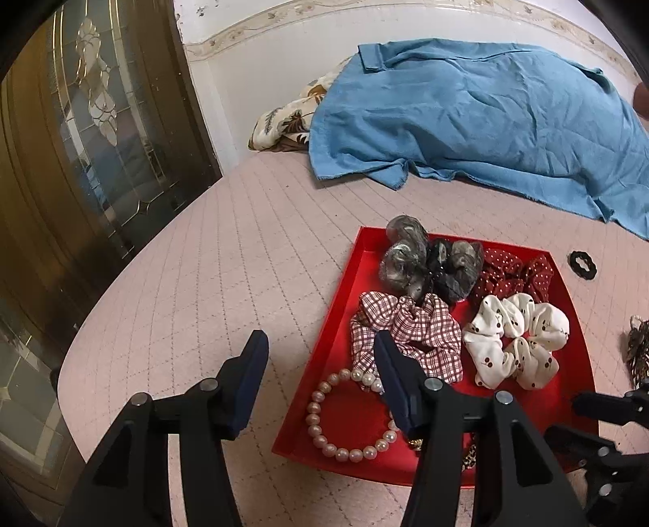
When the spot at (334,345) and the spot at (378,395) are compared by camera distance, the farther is the spot at (334,345).
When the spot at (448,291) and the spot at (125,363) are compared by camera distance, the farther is the spot at (125,363).
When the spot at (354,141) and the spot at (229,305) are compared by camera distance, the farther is the spot at (354,141).
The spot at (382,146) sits 44.6 cm from the camera.
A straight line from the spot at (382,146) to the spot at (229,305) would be 40.9 cm long.
